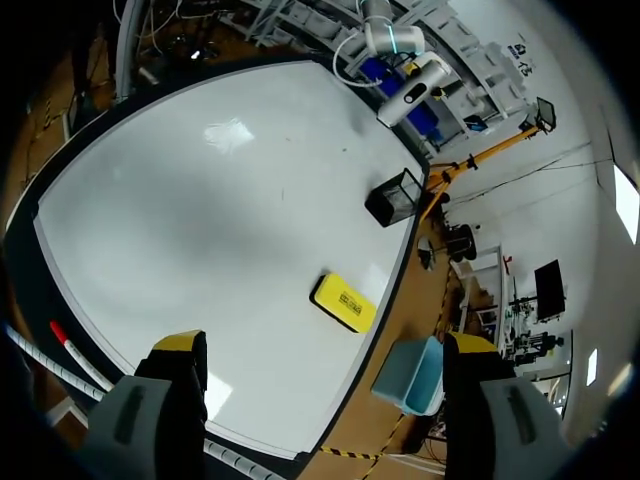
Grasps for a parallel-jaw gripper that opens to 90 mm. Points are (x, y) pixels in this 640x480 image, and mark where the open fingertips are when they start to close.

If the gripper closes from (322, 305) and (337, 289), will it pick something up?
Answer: No

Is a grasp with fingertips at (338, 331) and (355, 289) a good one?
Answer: Yes

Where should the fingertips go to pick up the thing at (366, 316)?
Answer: [[313, 318], [345, 277]]

